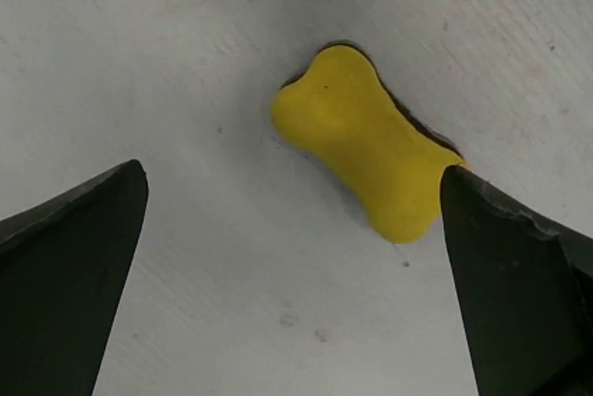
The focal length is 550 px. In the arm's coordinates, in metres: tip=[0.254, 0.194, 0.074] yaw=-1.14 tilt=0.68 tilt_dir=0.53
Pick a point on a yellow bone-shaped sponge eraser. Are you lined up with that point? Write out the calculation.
Yellow bone-shaped sponge eraser: at (337, 112)
Spot straight below the gripper: (307, 138)
Error right in the picture ~ 0.010 m
Error up in the picture ~ 0.010 m
Picture right, in the arm's axes = (cos(yaw), sin(yaw)) = (cos(-1.14), sin(-1.14)) = (0.418, -0.909)
Picture up, in the arm's axes = (-sin(yaw), cos(yaw)) = (0.909, 0.418)
Move = error right * picture right + error up * picture up = 0.010 * (0.418, -0.909) + 0.010 * (0.909, 0.418) = (0.013, -0.005) m
Target = tip + move = (0.254, 0.194) + (0.013, -0.005) = (0.267, 0.189) m
Distance to move = sqrt(0.013**2 + (-0.005)**2) = 0.014 m
Lined up (within 0.02 m)? 0.014 < 0.02, so yes
